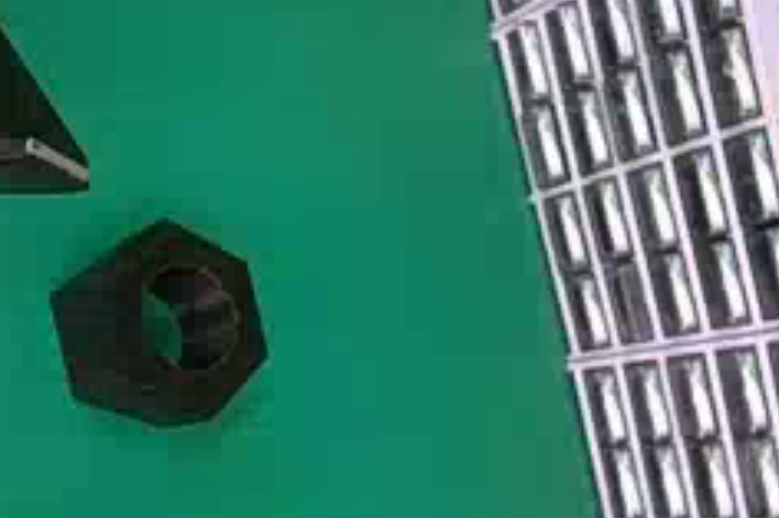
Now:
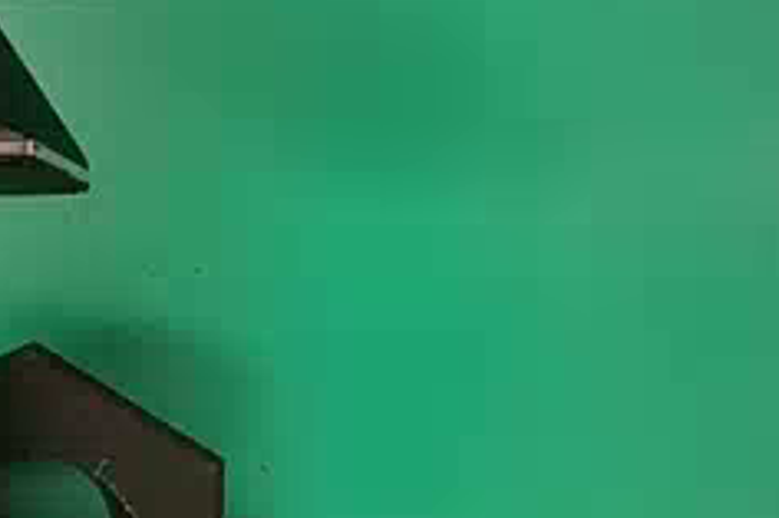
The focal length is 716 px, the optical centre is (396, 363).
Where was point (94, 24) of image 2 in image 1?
[95, 58]
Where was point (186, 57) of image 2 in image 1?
[142, 69]
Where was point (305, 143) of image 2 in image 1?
[209, 109]
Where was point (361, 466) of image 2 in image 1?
[280, 279]
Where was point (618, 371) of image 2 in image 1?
[389, 214]
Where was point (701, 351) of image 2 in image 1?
[428, 198]
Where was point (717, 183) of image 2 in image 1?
[417, 99]
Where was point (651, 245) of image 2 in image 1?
[390, 141]
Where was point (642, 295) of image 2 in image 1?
[391, 170]
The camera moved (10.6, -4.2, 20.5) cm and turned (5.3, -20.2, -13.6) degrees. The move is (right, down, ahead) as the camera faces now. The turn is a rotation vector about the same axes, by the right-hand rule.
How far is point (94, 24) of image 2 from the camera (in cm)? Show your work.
In image 1: (95, 58)
Lens distortion: small
Without the rotation = (95, 58) rotated by (-5.3, 20.2, 13.6) degrees = (430, 122)
Disparity in x = 430 - 94 = 336 px
Pixels from centre = 430 - 396 = 34 px
Depth = (focal length * move right - pixels from centre * move ahead) / disparity = (716 * 10.6 - 34 * 20.5) / 336 = (7589.6 - 697) / 336 = 6892.6 / 336 = 20.5 cm
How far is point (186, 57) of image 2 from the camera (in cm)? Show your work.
In image 1: (142, 69)
Lens distortion: small
Without the rotation = (142, 69) rotated by (-5.3, 20.2, 13.6) degrees = (468, 136)
Disparity in x = 468 - 186 = 282 px
Pixels from centre = 468 - 396 = 72 px
Depth = (focal length * move right - pixels from centre * move ahead) / disparity = (716 * 10.6 - 72 * 20.5) / 282 = (7589.6 - 1476) / 282 = 6113.6 / 282 = 21.7 cm
